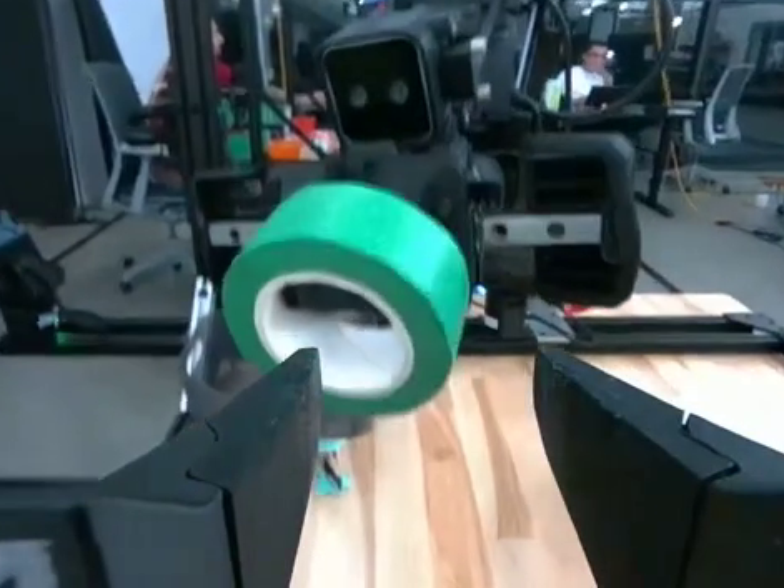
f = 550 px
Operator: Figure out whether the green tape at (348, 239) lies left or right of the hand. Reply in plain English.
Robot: Left, as far as I can tell.
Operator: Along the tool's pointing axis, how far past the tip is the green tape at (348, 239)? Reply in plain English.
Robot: I'd say 23 millimetres.
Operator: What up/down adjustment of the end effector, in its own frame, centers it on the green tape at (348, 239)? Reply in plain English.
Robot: About 22 millimetres up.
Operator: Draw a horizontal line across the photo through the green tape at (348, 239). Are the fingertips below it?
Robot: Yes.
